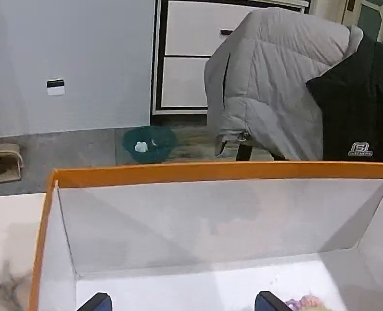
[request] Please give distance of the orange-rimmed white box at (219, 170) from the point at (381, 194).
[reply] 0.6 ft
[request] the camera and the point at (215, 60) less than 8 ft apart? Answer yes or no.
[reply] yes
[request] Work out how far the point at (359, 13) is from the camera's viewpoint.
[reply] 5.0 ft
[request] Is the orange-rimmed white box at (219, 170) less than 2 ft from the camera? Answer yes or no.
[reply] yes
